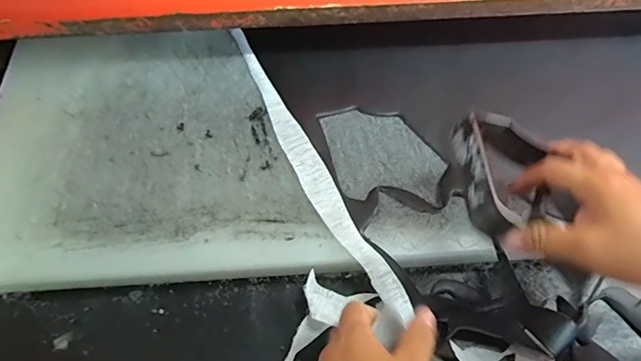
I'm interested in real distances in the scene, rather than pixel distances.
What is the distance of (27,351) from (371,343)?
0.29 metres

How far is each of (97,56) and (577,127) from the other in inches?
21.04

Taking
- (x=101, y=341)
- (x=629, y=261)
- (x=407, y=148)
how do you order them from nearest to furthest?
(x=629, y=261) < (x=101, y=341) < (x=407, y=148)

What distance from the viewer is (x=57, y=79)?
19.31 inches

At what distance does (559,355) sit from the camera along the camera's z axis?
1.250 ft

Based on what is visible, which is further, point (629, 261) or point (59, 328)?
point (59, 328)

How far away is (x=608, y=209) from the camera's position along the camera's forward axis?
1.001 ft

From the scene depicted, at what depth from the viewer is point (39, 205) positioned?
425 mm

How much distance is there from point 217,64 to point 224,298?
0.26 metres

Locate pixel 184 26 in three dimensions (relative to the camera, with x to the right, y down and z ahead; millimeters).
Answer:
(-141, -159, 467)

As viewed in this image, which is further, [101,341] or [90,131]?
[90,131]

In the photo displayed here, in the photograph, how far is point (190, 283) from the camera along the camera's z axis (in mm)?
430

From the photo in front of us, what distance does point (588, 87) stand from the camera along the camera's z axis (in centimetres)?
49.3

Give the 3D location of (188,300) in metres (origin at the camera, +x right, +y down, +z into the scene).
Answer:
(-0.123, 0.112, 0.421)

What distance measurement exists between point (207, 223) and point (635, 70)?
487 mm

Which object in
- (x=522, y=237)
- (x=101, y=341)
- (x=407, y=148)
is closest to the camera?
(x=522, y=237)

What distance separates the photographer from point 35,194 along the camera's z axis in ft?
1.41

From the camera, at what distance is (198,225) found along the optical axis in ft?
1.37

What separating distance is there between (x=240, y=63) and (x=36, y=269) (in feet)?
0.94

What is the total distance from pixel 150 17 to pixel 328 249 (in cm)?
29.7

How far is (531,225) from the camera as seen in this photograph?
0.34m

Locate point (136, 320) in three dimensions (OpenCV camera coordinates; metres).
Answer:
(-0.167, 0.127, 0.409)

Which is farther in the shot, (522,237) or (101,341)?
(101,341)
